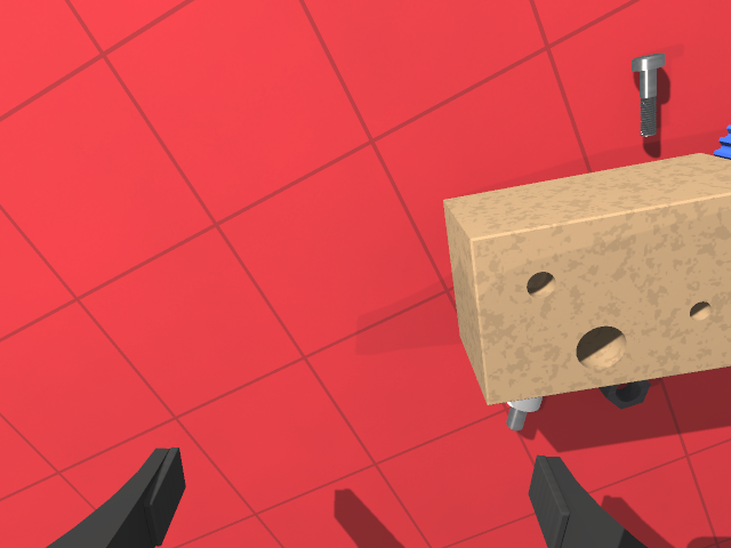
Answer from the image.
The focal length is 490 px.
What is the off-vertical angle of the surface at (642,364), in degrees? Approximately 90°
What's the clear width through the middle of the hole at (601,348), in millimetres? Approximately 12mm
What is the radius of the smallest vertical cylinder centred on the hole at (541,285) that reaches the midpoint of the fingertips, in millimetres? Approximately 65mm
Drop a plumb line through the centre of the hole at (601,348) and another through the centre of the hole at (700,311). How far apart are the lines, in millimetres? Approximately 24mm
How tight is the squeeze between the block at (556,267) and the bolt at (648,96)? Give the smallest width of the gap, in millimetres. Approximately 9mm
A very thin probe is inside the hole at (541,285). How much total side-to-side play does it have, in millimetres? Approximately 7mm
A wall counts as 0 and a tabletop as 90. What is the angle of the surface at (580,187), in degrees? Approximately 0°
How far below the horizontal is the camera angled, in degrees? Approximately 68°
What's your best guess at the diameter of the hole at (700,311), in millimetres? Approximately 5mm
